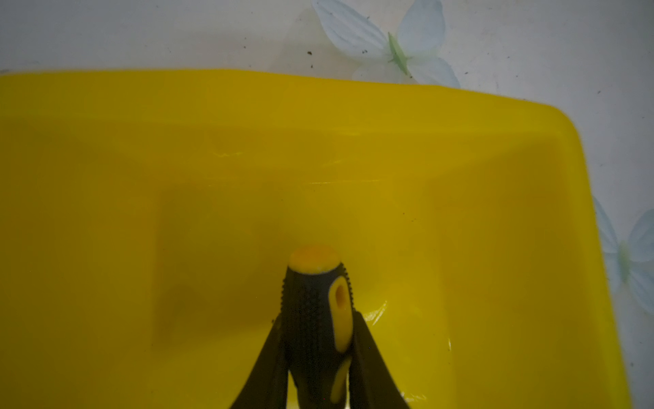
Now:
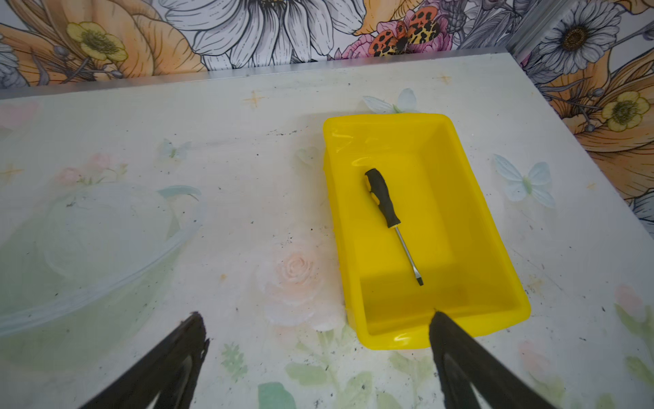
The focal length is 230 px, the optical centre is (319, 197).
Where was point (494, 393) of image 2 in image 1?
on the gripper
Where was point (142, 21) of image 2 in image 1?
out of view
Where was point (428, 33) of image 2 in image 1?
out of view
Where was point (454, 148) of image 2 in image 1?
[563, 246]
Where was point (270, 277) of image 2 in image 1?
out of view
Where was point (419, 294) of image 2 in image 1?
out of view
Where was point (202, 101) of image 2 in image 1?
out of view
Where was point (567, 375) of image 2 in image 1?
out of view
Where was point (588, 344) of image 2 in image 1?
out of view
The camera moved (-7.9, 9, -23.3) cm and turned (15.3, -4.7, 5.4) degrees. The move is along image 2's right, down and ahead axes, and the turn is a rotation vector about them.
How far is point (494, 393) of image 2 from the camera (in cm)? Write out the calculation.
Match in image 1: it moves with the camera, so can't triangulate
Depth ≈ 6.3 cm
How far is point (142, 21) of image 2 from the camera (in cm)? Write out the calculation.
Match in image 1: out of view, so can't triangulate
Depth ≈ 33.9 cm
